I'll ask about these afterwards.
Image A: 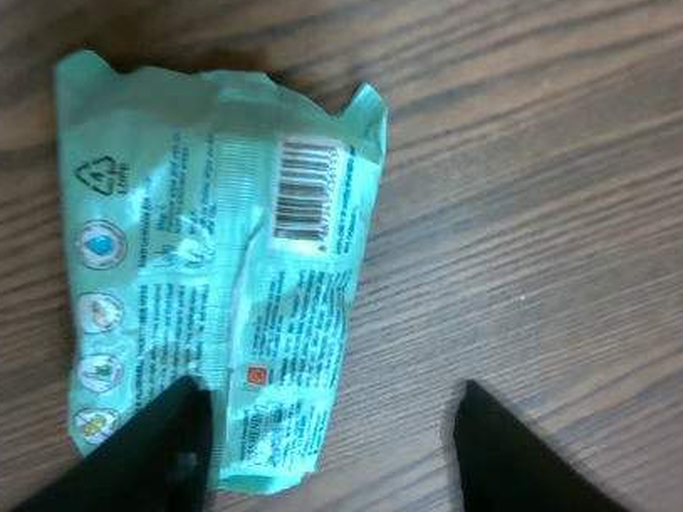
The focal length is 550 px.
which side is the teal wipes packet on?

left

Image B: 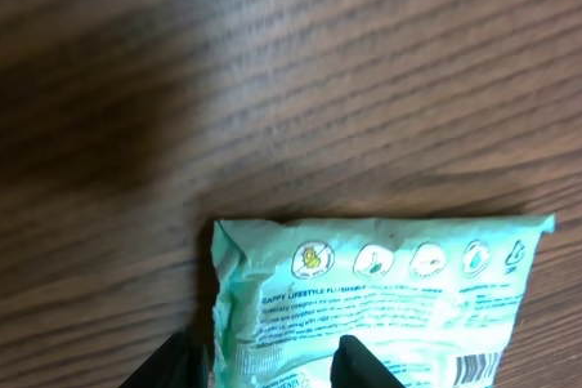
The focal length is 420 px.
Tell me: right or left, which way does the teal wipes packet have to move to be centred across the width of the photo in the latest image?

left

